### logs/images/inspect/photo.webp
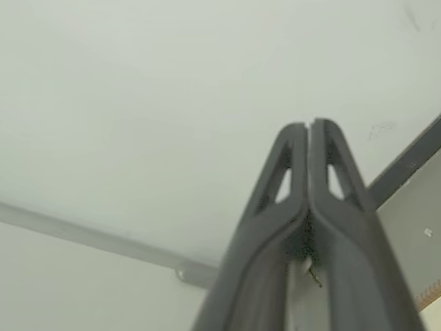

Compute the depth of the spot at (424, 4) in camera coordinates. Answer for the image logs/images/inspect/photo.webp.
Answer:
Around 56.4 centimetres
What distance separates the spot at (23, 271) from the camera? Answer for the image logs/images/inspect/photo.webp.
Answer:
Around 81.9 centimetres
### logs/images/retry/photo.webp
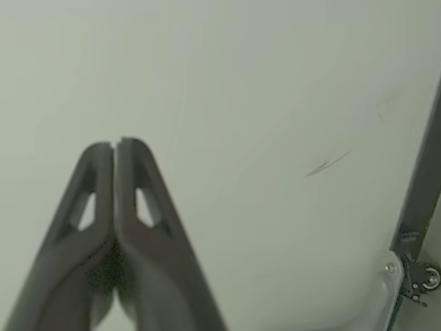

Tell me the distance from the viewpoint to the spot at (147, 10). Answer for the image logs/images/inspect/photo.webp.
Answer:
Around 59.9 centimetres
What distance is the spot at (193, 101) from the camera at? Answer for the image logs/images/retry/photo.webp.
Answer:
Around 63.9 centimetres
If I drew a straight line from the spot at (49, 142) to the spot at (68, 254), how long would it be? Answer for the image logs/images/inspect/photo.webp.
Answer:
Around 20.1 centimetres
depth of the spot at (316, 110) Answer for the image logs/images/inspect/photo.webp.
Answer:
Around 69.1 centimetres
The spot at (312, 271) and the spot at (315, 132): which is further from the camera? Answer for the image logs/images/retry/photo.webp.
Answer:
The spot at (312, 271)
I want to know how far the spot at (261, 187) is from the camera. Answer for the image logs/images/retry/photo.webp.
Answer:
Around 75.0 centimetres
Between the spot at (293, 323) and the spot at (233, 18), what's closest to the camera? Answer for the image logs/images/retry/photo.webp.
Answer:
The spot at (233, 18)
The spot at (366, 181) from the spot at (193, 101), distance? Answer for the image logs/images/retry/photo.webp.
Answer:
Around 27.6 centimetres
